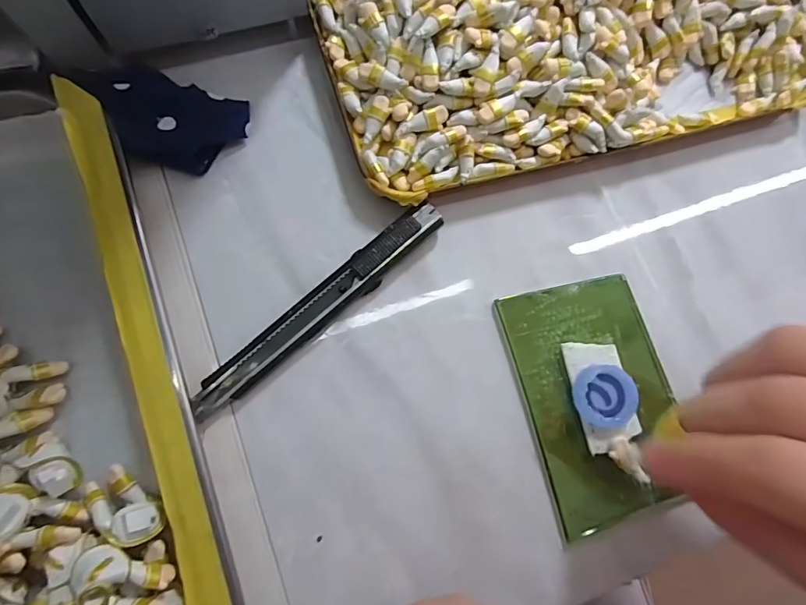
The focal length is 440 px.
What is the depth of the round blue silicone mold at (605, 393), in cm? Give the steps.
Edge pixels: (572, 397), (638, 397)
Actual span across the view ≈ 2.9 cm
Span in pixels = 638 - 572 = 66 px
Depth = focal length · actual span / span in pixels = 440 · 2.9 / 66 = 19.3 cm
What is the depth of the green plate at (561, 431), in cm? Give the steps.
Edge pixels: (561, 285), (634, 514)
Actual span across the view ≈ 10.5 cm
Span in pixels = √((634 - 561)² + (514 - 285)²) = 240 px
Depth = focal length · actual span / span in pixels = 440 · 10.5 / 240 = 19.2 cm
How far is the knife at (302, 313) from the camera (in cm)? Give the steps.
Edge pixels: (192, 414), (436, 210)
Actual span across the view ≈ 13.7 cm
Span in pixels = √((436 - 192)² + (414 - 210)²) = 318 px
Depth = focal length · actual span / span in pixels = 440 · 13.7 / 318 = 19.0 cm
